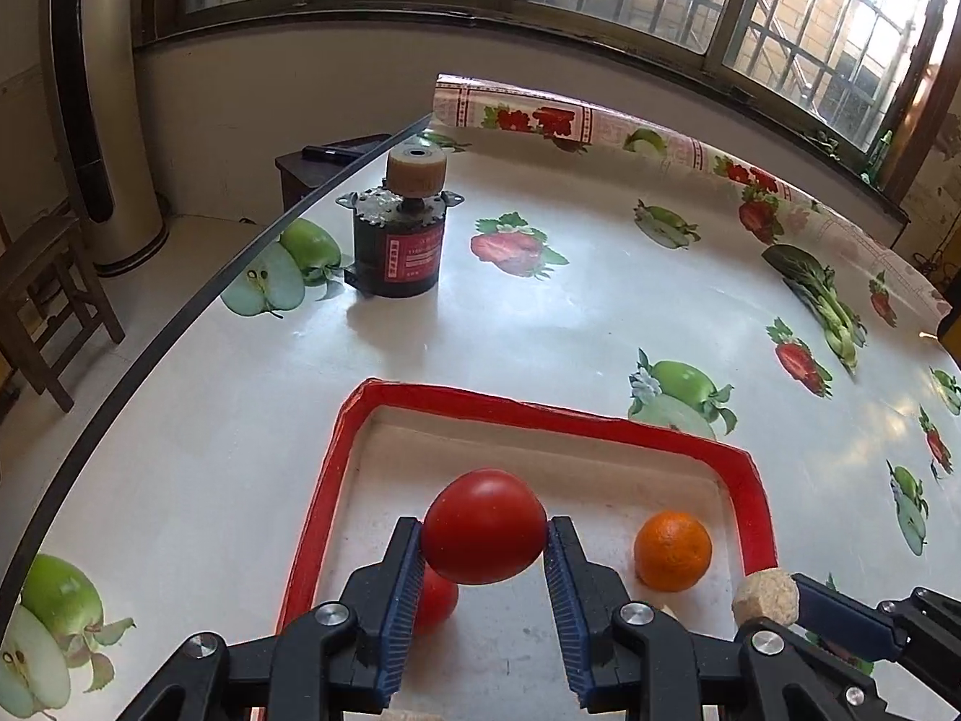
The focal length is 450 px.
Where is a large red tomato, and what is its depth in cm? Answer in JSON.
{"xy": [485, 535], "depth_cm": 10.9}
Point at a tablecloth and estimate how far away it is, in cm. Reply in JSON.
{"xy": [577, 317], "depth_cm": 29.1}
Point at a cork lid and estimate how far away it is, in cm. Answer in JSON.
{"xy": [417, 173], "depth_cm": 21.5}
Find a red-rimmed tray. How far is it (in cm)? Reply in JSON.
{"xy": [541, 415], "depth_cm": 20.2}
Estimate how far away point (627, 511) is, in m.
0.208
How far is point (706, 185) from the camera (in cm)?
43.6
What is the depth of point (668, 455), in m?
0.214
